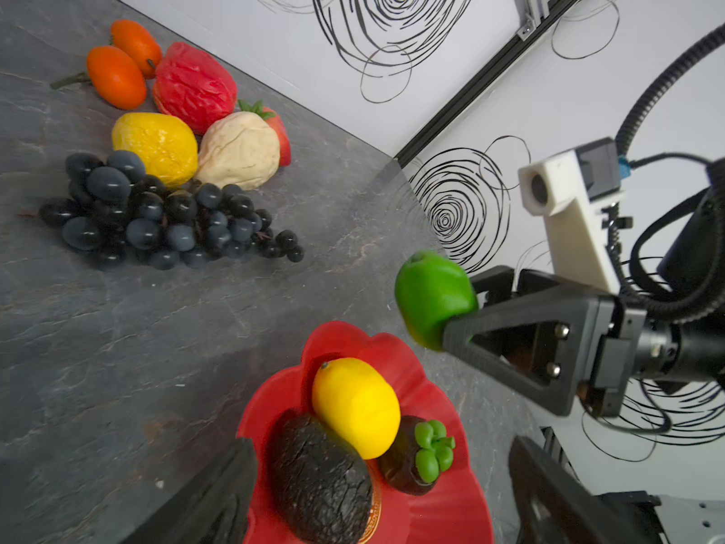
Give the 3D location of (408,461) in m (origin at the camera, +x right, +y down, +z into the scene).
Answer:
(0.040, 0.152, 0.256)

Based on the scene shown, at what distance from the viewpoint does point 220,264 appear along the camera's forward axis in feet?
0.923

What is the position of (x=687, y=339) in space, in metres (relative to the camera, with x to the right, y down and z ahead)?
(0.206, 0.040, 0.177)

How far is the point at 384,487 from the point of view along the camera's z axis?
276 mm

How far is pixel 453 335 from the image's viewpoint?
0.549ft

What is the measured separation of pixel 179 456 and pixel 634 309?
27.2 centimetres

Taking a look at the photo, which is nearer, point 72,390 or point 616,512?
point 72,390

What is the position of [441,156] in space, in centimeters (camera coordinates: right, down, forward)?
(21.7, -29.3, 81.3)

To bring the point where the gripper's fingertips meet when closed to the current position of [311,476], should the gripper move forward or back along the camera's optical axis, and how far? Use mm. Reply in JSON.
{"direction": "forward", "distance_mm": 96}

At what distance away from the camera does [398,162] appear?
855 millimetres

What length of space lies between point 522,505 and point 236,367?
0.215 meters

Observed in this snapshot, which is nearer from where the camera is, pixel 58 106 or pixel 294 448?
pixel 294 448

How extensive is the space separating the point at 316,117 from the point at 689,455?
2.971 feet

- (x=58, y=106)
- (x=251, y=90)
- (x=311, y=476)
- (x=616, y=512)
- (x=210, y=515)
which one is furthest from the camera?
(x=251, y=90)

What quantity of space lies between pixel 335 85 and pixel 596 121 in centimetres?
54.4

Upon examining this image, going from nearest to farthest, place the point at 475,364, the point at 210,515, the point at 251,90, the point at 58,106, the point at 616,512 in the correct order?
the point at 210,515 < the point at 475,364 < the point at 58,106 < the point at 616,512 < the point at 251,90

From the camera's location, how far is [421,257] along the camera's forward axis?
0.183 meters

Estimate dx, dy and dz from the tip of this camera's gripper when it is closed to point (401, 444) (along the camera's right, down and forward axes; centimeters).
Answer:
(2.8, 9.1, 16.9)

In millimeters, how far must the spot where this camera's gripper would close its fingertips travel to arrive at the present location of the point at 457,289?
100

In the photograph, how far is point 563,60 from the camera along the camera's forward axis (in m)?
0.643

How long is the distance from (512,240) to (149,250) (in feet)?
2.291

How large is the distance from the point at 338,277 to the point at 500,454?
0.355 meters

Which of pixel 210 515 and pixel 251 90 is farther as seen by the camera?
pixel 251 90

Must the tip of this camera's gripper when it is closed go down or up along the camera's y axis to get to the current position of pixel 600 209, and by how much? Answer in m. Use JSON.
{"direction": "up", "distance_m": 0.087}

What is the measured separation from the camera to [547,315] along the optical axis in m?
0.155

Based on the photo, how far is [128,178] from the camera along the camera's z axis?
7.68 inches

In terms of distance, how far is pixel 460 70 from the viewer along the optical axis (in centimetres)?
70.1
